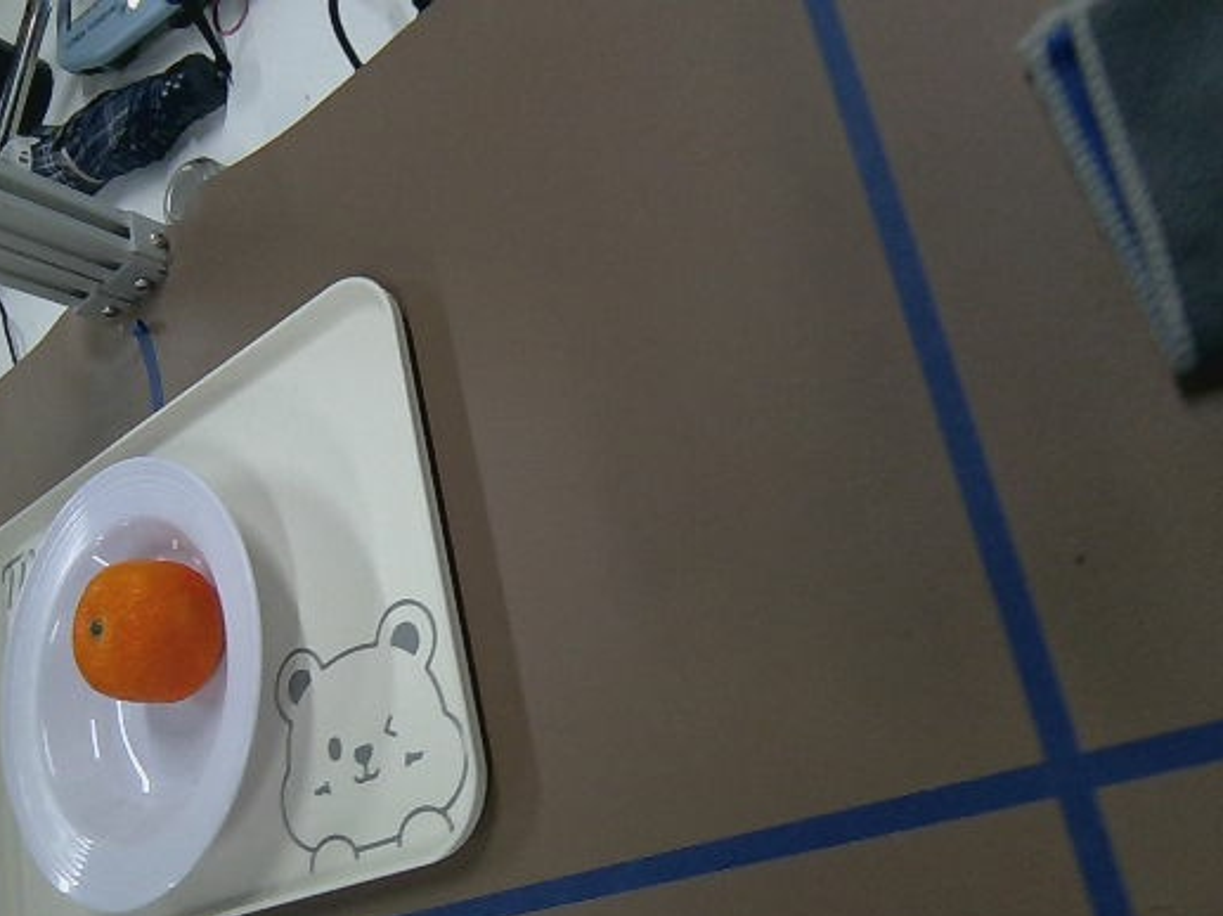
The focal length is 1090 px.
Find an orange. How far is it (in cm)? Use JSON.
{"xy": [147, 635], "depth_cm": 50.6}
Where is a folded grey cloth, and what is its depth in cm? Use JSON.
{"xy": [1209, 166], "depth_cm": 29.3}
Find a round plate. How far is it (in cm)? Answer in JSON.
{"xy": [93, 820], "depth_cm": 59.6}
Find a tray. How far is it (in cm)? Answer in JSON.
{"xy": [377, 476], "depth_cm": 49.4}
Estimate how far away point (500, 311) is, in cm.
46.1
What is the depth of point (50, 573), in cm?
60.7
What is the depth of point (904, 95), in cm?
36.1
